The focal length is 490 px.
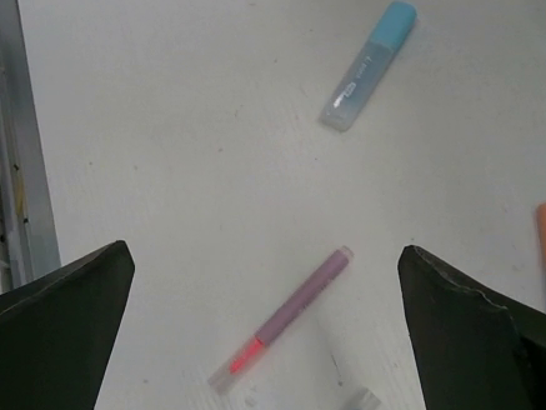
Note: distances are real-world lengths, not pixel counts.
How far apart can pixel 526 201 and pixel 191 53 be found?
283 millimetres

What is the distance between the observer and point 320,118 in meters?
0.368

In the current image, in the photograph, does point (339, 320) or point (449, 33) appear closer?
point (339, 320)

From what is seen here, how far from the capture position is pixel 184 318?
322mm

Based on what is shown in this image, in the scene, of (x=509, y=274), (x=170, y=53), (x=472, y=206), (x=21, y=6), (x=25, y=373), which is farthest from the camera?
(x=21, y=6)

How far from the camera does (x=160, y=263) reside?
0.340m

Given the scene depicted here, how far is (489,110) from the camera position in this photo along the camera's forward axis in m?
0.350

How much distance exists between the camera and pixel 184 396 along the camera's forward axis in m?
0.302

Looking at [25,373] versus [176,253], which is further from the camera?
[176,253]

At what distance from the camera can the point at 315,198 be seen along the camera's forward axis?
0.343 m

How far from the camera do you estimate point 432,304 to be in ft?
0.389

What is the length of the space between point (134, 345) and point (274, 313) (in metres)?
0.094

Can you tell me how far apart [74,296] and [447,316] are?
0.276 ft

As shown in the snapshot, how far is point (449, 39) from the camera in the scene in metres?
0.380

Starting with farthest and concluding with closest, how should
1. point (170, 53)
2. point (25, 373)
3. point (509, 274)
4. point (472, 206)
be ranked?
point (170, 53), point (472, 206), point (509, 274), point (25, 373)

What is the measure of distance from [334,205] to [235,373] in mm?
127

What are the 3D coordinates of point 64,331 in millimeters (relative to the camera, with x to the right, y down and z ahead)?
(-45, 28, 107)

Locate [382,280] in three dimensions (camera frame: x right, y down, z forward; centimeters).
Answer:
(7.1, 4.9, 31.4)

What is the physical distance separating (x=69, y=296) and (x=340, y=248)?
0.763 ft

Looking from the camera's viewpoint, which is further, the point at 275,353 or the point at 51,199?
the point at 51,199

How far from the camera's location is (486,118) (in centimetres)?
34.8

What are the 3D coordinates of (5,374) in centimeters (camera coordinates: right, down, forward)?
(-4.6, 2.9, 8.5)

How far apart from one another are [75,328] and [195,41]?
0.346 metres
